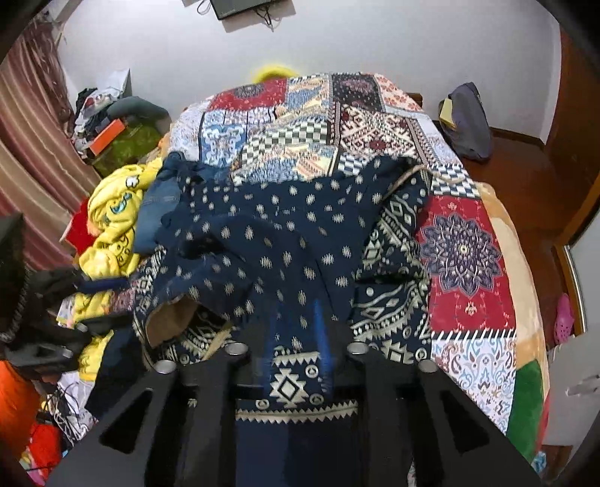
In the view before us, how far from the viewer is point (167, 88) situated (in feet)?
3.82

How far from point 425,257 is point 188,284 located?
0.26 meters

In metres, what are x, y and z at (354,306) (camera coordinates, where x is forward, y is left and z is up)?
(0.224, -0.063, -0.060)

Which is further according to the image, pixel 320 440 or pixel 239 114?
pixel 239 114

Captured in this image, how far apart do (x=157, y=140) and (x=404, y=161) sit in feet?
6.02

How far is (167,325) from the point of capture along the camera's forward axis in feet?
0.69

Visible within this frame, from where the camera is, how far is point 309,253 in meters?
0.24

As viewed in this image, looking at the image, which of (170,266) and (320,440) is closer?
(320,440)

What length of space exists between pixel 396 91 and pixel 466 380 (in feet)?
2.40

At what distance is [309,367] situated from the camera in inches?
7.41

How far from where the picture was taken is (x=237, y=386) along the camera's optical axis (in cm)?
6.3

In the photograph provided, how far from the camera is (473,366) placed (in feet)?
0.49

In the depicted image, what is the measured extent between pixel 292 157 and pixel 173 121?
159.3 cm

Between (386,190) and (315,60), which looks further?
(315,60)

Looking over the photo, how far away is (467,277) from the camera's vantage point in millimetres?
205

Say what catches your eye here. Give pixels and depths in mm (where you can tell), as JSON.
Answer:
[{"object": "dark bag", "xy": [469, 120], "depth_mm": 862}, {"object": "curtain", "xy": [34, 142]}, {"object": "large navy garment", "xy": [285, 240], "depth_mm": 240}, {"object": "patchwork bedspread", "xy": [465, 240], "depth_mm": 231}, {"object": "yellow printed garment", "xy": [113, 221], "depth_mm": 448}]

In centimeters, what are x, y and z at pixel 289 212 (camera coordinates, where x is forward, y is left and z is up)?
(28.5, 0.5, 4.4)

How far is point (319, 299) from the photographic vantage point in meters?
0.22
